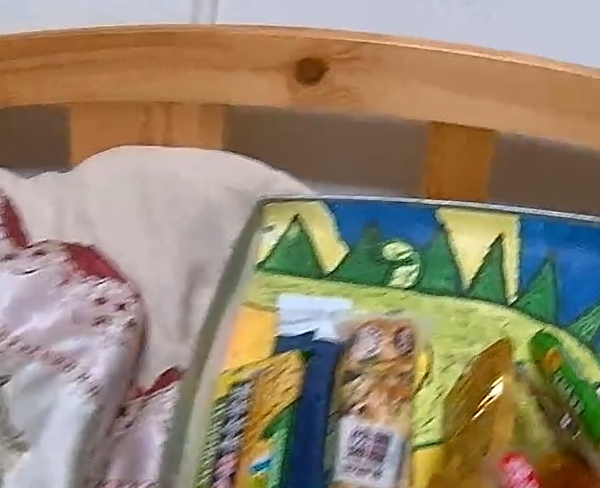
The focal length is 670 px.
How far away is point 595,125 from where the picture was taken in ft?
1.394

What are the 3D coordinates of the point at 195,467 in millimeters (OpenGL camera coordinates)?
(-53, -106, -305)

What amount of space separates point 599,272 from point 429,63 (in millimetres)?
181

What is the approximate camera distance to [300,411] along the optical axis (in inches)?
12.32

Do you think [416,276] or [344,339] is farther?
[416,276]

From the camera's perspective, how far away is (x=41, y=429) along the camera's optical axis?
28.3cm

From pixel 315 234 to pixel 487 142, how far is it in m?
0.133

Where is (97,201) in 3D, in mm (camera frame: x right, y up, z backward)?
(-131, 31, -416)

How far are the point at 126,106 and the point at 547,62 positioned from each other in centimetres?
29.4

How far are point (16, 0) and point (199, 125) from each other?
0.736ft

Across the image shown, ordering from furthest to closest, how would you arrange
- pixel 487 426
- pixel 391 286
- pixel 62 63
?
pixel 62 63 → pixel 391 286 → pixel 487 426

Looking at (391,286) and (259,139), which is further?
(259,139)

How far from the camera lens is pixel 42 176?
0.440 m

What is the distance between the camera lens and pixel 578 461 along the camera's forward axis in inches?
10.04

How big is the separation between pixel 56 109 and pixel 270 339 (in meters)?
0.253

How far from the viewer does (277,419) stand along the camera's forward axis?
303 mm

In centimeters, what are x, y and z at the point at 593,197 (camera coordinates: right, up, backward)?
(21.0, 4.0, -44.9)

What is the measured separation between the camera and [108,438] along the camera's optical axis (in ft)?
1.037

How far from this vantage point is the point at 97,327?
1.129 ft

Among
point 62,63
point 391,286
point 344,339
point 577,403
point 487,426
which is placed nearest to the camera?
point 487,426

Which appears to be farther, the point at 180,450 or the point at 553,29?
the point at 553,29

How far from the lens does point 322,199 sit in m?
0.445

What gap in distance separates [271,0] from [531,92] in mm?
208
